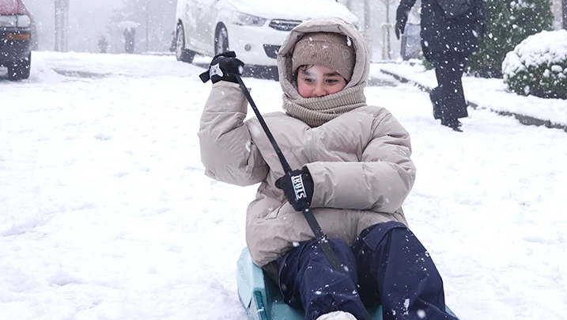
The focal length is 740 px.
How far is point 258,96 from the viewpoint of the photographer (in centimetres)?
842

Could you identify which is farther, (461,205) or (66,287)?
(461,205)

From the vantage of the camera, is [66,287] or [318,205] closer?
[318,205]

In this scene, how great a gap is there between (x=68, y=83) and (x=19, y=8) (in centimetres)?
112

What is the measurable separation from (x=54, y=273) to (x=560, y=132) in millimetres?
4988

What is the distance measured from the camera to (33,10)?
7264 cm

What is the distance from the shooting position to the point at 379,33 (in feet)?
210

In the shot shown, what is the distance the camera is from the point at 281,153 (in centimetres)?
272

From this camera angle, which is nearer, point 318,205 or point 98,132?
point 318,205

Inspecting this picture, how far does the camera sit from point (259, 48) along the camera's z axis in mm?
10036

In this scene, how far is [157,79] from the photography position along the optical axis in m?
10.3

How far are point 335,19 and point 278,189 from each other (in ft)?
2.41

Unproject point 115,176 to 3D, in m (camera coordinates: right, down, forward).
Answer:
(-1.17, 0.11, 5.13)

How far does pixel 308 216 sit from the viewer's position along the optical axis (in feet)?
8.49

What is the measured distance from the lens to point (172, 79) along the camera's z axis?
10.4 metres

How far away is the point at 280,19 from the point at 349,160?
736 centimetres

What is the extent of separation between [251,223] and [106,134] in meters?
3.92

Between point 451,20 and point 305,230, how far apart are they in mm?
4643

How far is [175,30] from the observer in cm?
1381

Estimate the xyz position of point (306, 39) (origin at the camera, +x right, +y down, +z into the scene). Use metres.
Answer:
(0.09, -0.49, 2.96)

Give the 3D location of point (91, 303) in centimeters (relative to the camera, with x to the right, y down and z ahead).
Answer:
(-78, 58, 299)

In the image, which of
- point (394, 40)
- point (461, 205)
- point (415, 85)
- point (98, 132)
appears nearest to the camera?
point (461, 205)

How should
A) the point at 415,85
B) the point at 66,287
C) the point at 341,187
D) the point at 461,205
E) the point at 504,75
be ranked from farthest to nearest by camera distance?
the point at 415,85 > the point at 504,75 > the point at 461,205 > the point at 66,287 > the point at 341,187
